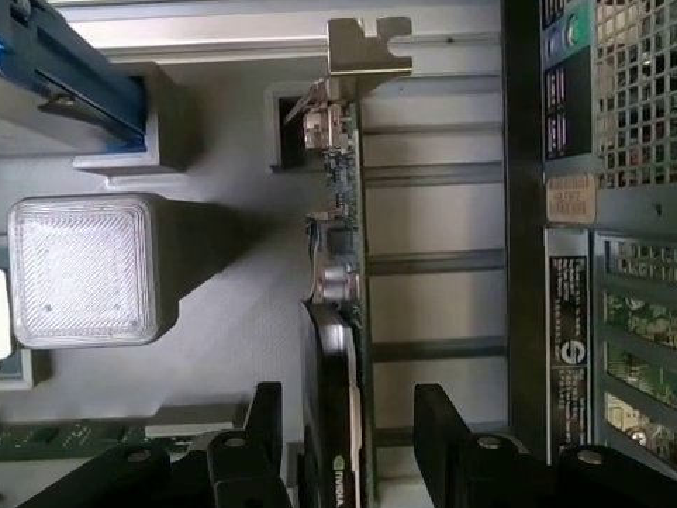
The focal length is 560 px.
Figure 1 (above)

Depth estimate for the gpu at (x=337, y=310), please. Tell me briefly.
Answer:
Its depth is about 17.5 cm.
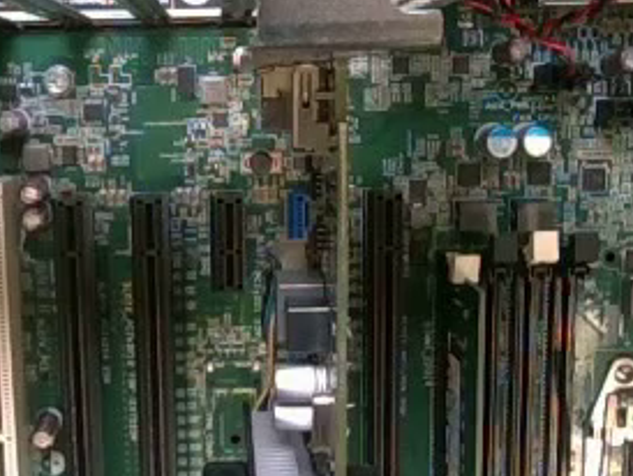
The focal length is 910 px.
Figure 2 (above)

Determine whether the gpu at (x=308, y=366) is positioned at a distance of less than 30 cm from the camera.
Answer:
Yes
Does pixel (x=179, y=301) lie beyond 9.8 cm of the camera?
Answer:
Yes
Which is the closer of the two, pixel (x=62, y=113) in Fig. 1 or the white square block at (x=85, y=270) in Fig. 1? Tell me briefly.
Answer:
The white square block at (x=85, y=270) in Fig. 1 is closer to the camera.
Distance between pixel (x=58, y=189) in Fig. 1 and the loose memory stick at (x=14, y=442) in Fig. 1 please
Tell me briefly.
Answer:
It's about 10.7 cm.
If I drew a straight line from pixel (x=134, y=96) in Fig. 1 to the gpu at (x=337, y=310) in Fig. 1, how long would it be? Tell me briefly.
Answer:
That's roughly 10.2 cm.
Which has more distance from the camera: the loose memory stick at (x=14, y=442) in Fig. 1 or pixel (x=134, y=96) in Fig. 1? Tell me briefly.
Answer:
My answer is the loose memory stick at (x=14, y=442) in Fig. 1.
